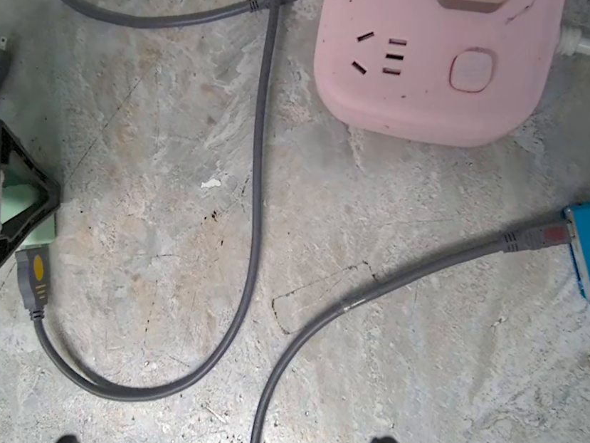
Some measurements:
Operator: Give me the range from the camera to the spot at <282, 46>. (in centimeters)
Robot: about 26.1 centimeters
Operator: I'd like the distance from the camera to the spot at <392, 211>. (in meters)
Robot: about 0.253 meters
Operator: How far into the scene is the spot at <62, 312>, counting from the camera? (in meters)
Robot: about 0.272 meters
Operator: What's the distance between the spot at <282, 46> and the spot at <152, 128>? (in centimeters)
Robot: about 8.5 centimeters
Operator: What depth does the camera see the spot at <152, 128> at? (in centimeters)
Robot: about 26.8 centimeters
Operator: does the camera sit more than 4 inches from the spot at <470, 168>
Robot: yes
